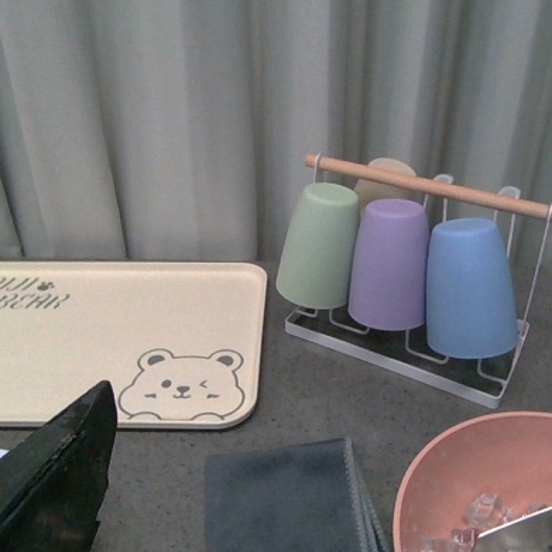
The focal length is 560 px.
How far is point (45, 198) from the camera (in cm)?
69.9
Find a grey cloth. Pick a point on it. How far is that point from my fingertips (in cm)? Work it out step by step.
Where the fingertips would meet: at (334, 395), depth ≈ 10.0 cm
Grey cloth: at (294, 534), depth ≈ 39.4 cm
Ahead = object depth - fingertip depth = 39.4 - 10.0 = 29.4 cm
Right of the fingertips ≈ -0.5 cm
Down from the fingertips ≈ 16.4 cm
Distance = sqrt(ahead^2 + right^2 + down^2) = sqrt(29.4^2 + (-0.5)^2 + 16.4^2) = 33.7 cm
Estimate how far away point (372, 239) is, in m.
0.502
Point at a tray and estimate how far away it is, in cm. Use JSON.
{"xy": [14, 339], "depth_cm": 59.8}
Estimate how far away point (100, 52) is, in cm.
63.0
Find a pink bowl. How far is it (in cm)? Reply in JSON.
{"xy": [523, 456], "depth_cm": 38.0}
